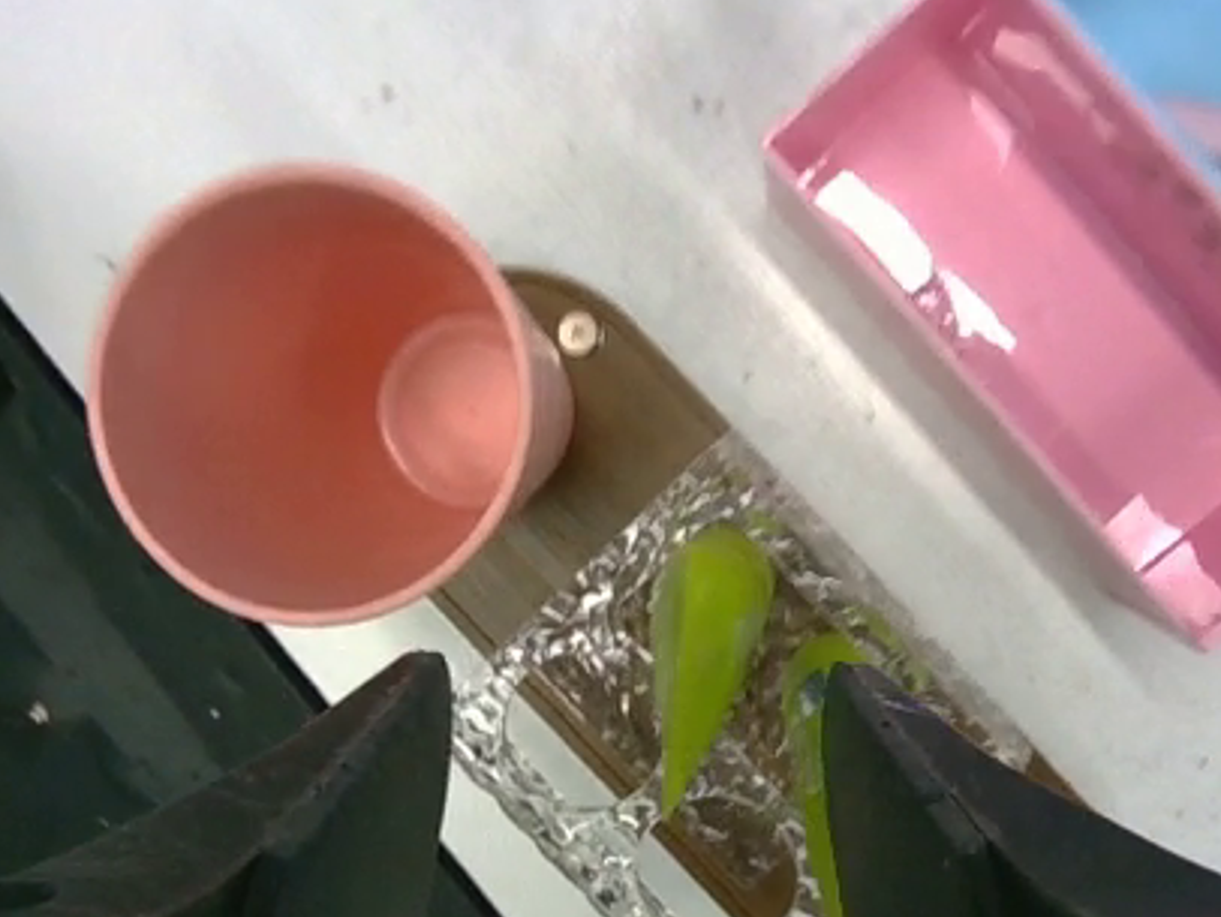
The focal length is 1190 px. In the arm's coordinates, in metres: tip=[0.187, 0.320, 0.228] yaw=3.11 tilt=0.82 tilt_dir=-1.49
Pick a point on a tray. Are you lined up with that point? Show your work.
Tray: at (1011, 202)
Where the gripper would land if it went straight down: (674, 627)
Error right in the image ≈ 0.086 m
Error up in the image ≈ 0.108 m
Image right, in the arm's axes = (cos(yaw), sin(yaw)) = (cos(3.11), sin(3.11)) = (-1.000, 0.032)
Image up, in the arm's axes = (-sin(yaw), cos(yaw)) = (-0.032, -1.000)
Move = error right · image right + error up · image up = 0.086 · (-1.000, 0.032) + 0.108 · (-0.032, -1.000) = (-0.089, -0.105) m
New position = tip + move = (0.187, 0.320) + (-0.089, -0.105) = (0.098, 0.215) m
Distance to move = √((-0.089)² + (-0.105)²) = 0.138 m
Lined up (within 0.02 m)? 0.138 ≥ 0.02, so no
